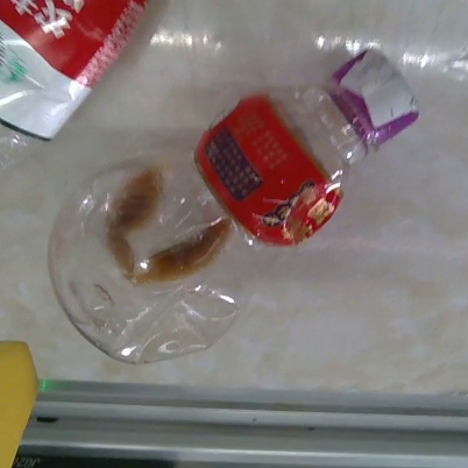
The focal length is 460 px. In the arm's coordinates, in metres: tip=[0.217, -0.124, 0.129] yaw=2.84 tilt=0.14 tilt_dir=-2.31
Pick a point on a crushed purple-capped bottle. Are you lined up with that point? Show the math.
Crushed purple-capped bottle: at (264, 167)
Spot straight below the gripper: (250, 241)
Gap right in the image ≈ 0.005 m
Gap up in the image ≈ 0.025 m
Image right, in the arm's axes = (cos(yaw), sin(yaw)) = (cos(2.84), sin(2.84)) = (-0.955, 0.297)
Image up, in the arm's axes = (-sin(yaw), cos(yaw)) = (-0.297, -0.955)
Move = gap right * image right + gap up * image up = 0.005 * (-0.955, 0.297) + 0.025 * (-0.297, -0.955) = (-0.012, -0.022) m
Goal = tip + move = (0.217, -0.124) + (-0.012, -0.022) = (0.205, -0.146) m
Length of the move = sqrt((-0.012)^2 + (-0.022)^2) = 0.025 m
Lined up (within 0.02 m)? 0.025 >= 0.02, so no
